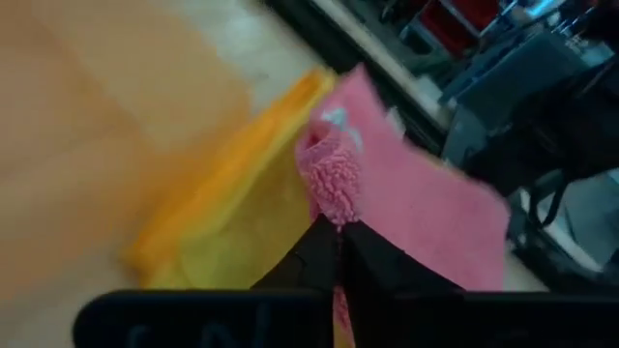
> How much further along its pointing direction must the tool tip go to reach the level of the pink towel near (377, 182)?
[A] 42 millimeters [B] 151 millimeters [C] 22 millimeters [D] 80 millimeters
D
> Sideways distance, fingertips to the pink towel near (377, 182)?
[A] 29 millimeters left [B] 29 millimeters right
B
